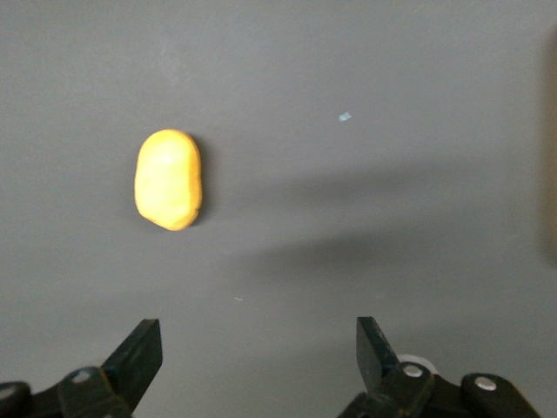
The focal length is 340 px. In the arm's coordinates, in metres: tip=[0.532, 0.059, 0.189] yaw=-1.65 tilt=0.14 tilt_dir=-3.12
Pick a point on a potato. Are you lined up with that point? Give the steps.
Potato: pixel (167, 178)
Spot straight below the gripper: (268, 228)
Gap right in the image: about -0.090 m
Gap up in the image: about 0.060 m
Image right, in the arm's axes = (cos(yaw), sin(yaw)) = (cos(-1.65), sin(-1.65)) = (-0.079, -0.997)
Image up, in the arm's axes = (-sin(yaw), cos(yaw)) = (0.997, -0.079)
Move = gap right * image right + gap up * image up = -0.090 * (-0.079, -0.997) + 0.060 * (0.997, -0.079) = (0.067, 0.085) m
Target = tip + move = (0.532, 0.059) + (0.067, 0.085) = (0.599, 0.144) m
Distance to move = sqrt(0.067^2 + 0.085^2) = 0.108 m
Lined up (within 0.02 m)? 0.108 >= 0.02, so no
